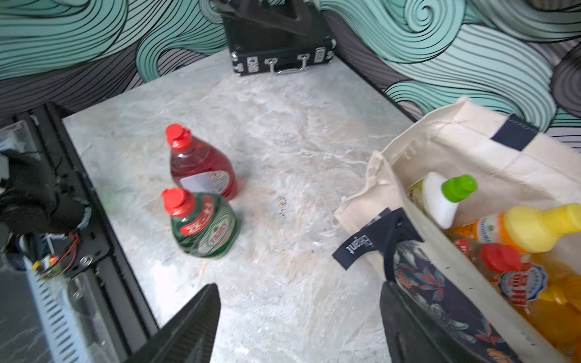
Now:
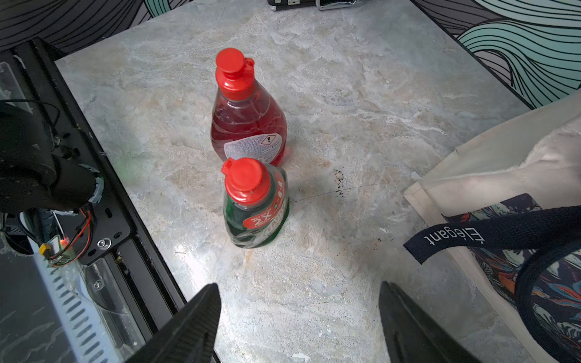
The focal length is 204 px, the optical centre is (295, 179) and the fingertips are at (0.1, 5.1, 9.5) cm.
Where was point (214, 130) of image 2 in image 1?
[172, 170]
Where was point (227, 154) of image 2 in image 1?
[184, 186]
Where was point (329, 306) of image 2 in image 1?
[268, 307]
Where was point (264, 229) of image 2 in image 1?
[204, 239]
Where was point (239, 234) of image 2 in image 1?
[181, 241]
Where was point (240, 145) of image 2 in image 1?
[192, 180]
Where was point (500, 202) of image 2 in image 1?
[378, 214]
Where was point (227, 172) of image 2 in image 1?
[164, 196]
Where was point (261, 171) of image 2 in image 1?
[184, 194]
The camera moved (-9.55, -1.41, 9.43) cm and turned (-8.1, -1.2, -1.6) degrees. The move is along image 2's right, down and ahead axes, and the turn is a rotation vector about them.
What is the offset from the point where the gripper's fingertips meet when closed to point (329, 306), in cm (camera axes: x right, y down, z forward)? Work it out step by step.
In image 1: (268, 307)
Lens distortion: small
Corrected for the turn = (268, 307) rotated by (8.1, 1.2, 1.6) degrees = (271, 269)
Parallax in x = 271 − 329 = -58 px
Pixels from centre = 271 − 295 = -24 px
Depth = (focal length × move right − pixels from centre × move ahead) ÷ parallax = (204 × (-9.55) − (-24) × 9.43) ÷ (-58) = (-1948.2 − (-226.32)) ÷ (-58) = -1721.88 ÷ (-58) = 29.7 cm
Right of the camera ≈ 4.9 cm
Down from the camera ≈ 17.3 cm
From the fingertips = (right, down, depth) − fingertips = (4.9, 17.3, 29.7) − (0.1, 5.1, 9.5) = (4.8, 12.2, 20.2) cm
Between the fingers? no
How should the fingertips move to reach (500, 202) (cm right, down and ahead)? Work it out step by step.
In image 1: (378, 214)
Lens distortion: small
Corrected for the turn = (378, 214) rotated by (8.1, 1.2, 1.6) degrees = (381, 187)
Parallax in x = 381 − 500 = -119 px
Pixels from centre = 381 − 295 = 86 px
Depth = (focal length × move right − pixels from centre × move ahead) ÷ parallax = (204 × (-9.55) − 86 × 9.43) ÷ (-119) = (-1948.2 − 810.98) ÷ (-119) = -2759.18 ÷ (-119) = 23.2 cm
Right of the camera ≈ 23.3 cm
Down from the camera ≈ 2.4 cm
From the fingertips = (right, down, depth) − fingertips = (23.3, 2.4, 23.2) − (0.1, 5.1, 9.5) = (23.2, -2.7, 13.7) cm
Between the fingers? no
